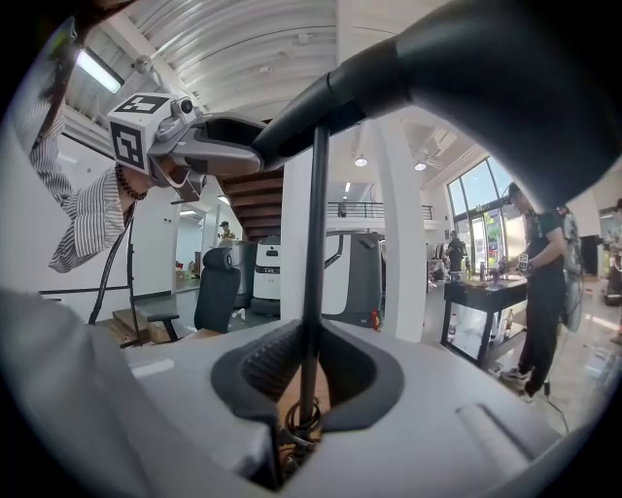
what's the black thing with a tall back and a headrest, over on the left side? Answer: it's an office chair.
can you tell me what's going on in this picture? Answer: it's a fisheye view of a bright indoor workspace, with black gripper jaws around a dark upright pole, someone's striped sleeve and a handheld device on the left, and a person standing at a black table on the right.
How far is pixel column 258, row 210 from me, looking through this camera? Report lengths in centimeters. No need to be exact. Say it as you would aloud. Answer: Two hundred fifty-six centimetres
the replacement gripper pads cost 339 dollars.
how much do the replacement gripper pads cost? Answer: 339 dollars
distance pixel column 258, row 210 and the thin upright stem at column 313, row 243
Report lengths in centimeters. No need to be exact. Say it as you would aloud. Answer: Two hundred seventy-four centimetres
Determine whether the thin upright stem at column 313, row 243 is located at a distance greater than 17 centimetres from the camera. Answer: No
